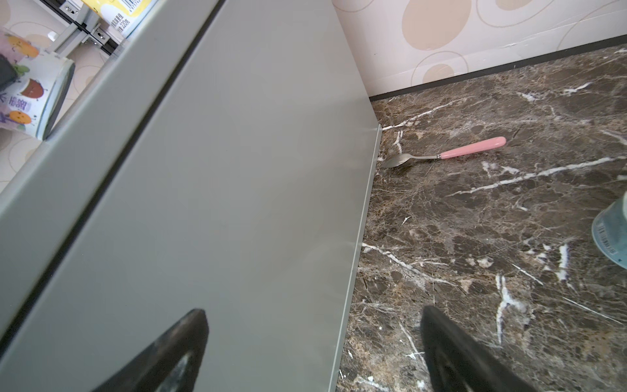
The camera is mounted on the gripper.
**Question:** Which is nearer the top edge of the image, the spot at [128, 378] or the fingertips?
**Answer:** the fingertips

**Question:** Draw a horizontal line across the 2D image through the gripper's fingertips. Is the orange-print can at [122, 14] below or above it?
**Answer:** above

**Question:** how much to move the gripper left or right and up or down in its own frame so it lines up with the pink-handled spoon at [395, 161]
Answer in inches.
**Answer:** 6.0 inches right; 1.6 inches down

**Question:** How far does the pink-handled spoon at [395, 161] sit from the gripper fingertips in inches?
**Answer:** approx. 14.0 inches

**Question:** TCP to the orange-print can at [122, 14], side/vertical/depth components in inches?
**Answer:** 7.3 inches left; 5.5 inches up; 8.3 inches forward

